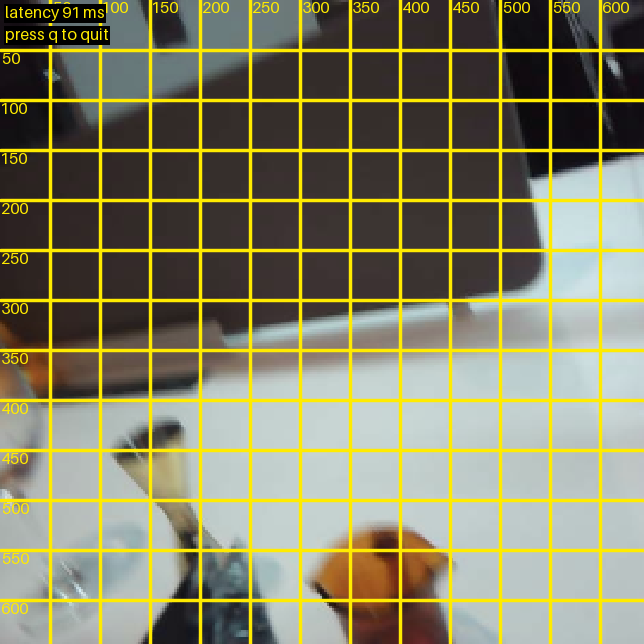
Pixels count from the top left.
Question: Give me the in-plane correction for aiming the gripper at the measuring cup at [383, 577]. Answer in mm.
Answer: 58 mm right, 193 mm down

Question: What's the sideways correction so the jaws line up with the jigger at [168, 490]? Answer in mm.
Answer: 62 mm left

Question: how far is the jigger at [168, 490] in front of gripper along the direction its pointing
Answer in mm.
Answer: ~194 mm

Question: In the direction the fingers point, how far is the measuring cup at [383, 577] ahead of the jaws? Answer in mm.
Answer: ~137 mm

